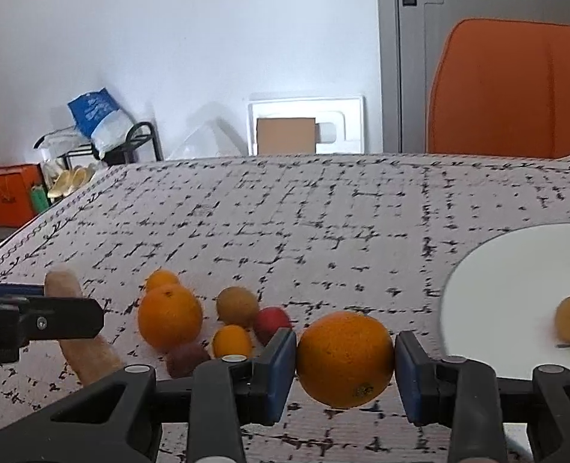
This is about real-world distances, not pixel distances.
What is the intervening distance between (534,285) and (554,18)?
5.156 ft

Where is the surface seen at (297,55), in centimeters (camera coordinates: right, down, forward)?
(3.6, -68.7, 166.4)

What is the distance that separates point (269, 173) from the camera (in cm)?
50.6

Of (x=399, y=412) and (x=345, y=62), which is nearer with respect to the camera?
(x=399, y=412)

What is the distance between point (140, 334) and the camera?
0.265m

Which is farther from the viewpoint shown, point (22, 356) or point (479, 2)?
point (479, 2)

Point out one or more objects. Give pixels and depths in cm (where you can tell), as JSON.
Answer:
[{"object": "patterned white cloth", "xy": [336, 219], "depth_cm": 38.3}, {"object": "dark plum", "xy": [186, 360]}, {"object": "white plate", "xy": [516, 267], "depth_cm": 25.1}, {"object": "red fruit", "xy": [272, 322]}, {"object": "orange chair", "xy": [551, 99], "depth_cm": 66.0}]

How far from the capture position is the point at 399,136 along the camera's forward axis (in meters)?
1.695

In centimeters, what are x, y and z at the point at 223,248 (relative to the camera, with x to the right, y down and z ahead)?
(-5.0, 1.3, 36.1)

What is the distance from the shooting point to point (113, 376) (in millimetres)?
86

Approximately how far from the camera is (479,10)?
1.376m

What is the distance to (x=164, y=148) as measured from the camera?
2.020 meters

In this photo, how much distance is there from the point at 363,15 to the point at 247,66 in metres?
0.508

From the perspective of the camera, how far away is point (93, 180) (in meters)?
0.575

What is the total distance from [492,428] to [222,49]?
1857 millimetres

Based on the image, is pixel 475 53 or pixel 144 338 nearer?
pixel 144 338

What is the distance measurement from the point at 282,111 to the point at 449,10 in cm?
76.2

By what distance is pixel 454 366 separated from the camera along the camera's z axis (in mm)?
92
